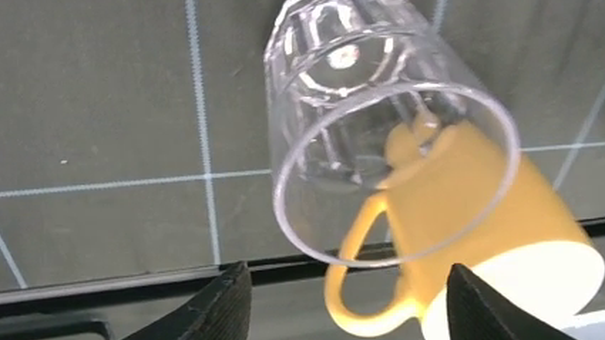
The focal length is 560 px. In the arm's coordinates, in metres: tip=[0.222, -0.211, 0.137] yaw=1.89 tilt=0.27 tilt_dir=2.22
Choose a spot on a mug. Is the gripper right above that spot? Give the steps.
Mug: pixel (527, 249)
Going straight down, the gripper lands at: (281, 72)
Error right in the picture ≈ 0.076 m
Error up in the picture ≈ -0.040 m
Picture right, in the arm's axes = (cos(yaw), sin(yaw)) = (cos(1.89), sin(1.89)) = (-0.314, 0.949)
Picture up, in the arm's axes = (-sin(yaw), cos(yaw)) = (-0.949, -0.314)
Move = error right · picture right + error up · picture up = 0.076 · (-0.314, 0.949) + (-0.040) · (-0.949, -0.314) = (0.014, 0.085) m
Goal = tip + move = (0.222, -0.211) + (0.014, 0.085) = (0.236, -0.126) m
Distance to move = √(0.014² + 0.085²) = 0.086 m
Lined up (within 0.02 m)? 0.086 ≥ 0.02, so no
